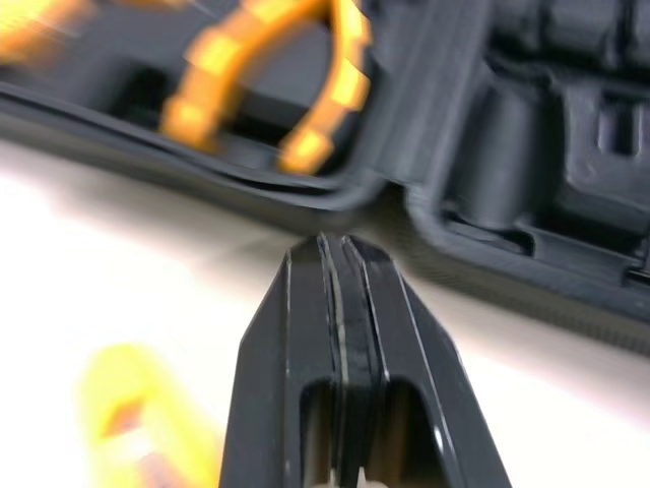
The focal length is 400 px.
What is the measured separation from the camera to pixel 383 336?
6.0cm

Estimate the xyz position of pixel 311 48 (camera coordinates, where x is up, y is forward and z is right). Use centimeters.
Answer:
(6.7, 13.8, -0.5)

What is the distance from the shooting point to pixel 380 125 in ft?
0.42

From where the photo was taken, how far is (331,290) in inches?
2.64

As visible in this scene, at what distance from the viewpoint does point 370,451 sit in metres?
0.06

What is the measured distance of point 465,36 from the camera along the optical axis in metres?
0.14

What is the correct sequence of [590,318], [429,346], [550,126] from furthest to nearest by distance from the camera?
[550,126] > [590,318] > [429,346]

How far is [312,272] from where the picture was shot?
0.232 ft

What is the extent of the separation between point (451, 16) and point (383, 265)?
121 mm

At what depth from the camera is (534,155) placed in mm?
125

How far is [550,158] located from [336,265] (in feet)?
0.30

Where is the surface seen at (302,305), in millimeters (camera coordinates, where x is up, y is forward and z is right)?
(-10, 64, -4)

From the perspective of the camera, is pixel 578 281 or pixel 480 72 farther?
pixel 480 72

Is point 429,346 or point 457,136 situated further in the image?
point 457,136

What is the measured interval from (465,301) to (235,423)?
0.09 metres

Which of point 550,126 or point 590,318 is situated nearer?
point 590,318

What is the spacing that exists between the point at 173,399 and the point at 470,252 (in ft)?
0.30

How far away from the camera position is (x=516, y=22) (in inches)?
5.75

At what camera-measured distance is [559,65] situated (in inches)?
5.74

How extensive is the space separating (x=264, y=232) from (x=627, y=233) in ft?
0.35

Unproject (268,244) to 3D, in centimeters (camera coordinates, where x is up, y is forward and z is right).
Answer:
(-0.1, 12.7, -1.8)

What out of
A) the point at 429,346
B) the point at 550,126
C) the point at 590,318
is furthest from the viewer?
the point at 550,126

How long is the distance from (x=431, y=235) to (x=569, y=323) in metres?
0.04
